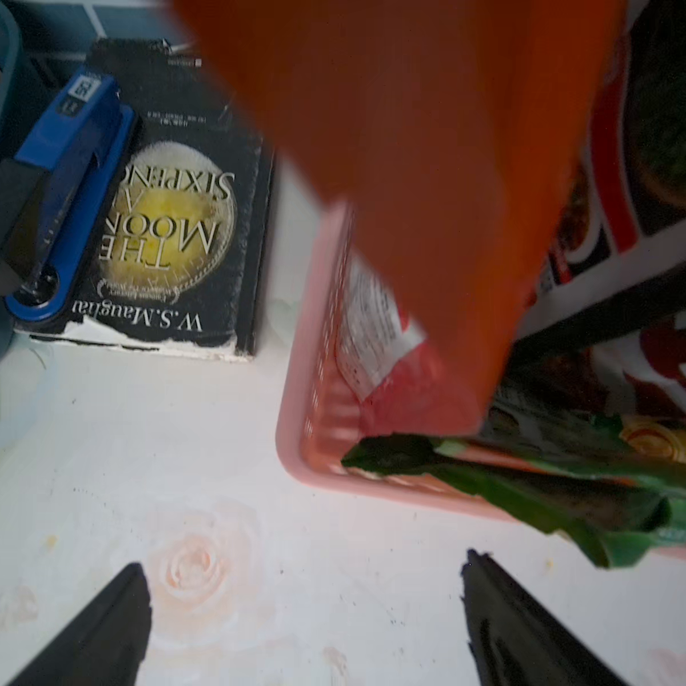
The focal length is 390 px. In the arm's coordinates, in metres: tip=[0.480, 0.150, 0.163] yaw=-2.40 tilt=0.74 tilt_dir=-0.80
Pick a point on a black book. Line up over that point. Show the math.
Black book: pixel (164, 294)
Spot straight below the gripper: (304, 514)
Offset right in the picture ≈ -0.090 m
Offset up in the picture ≈ 0.125 m
Picture right, in the arm's axes = (cos(yaw), sin(yaw)) = (cos(-2.40), sin(-2.40)) = (-0.737, -0.675)
Picture up, in the arm's axes = (-sin(yaw), cos(yaw)) = (0.675, -0.737)
Move = offset right × picture right + offset up × picture up = -0.090 × (-0.737, -0.675) + 0.125 × (0.675, -0.737) = (0.151, -0.031) m
Goal = tip + move = (0.480, 0.150) + (0.151, -0.031) = (0.631, 0.119) m
Distance to move = √(0.151² + (-0.031)²) = 0.154 m
Already lined up (within 0.02 m)? 0.154 ≥ 0.02, so no
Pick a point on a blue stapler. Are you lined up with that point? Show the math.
Blue stapler: pixel (23, 236)
Spot straight below the gripper: (304, 514)
Offset right in the picture ≈ -0.147 m
Offset up in the picture ≈ 0.132 m
Picture right, in the arm's axes = (cos(yaw), sin(yaw)) = (cos(-2.40), sin(-2.40)) = (-0.737, -0.675)
Picture up, in the arm's axes = (-sin(yaw), cos(yaw)) = (0.675, -0.737)
Move = offset right × picture right + offset up × picture up = -0.147 × (-0.737, -0.675) + 0.132 × (0.675, -0.737) = (0.197, 0.002) m
Goal = tip + move = (0.480, 0.150) + (0.197, 0.002) = (0.677, 0.152) m
Distance to move = √(0.197² + 0.002²) = 0.197 m
Lined up (within 0.02 m)? 0.197 ≥ 0.02, so no
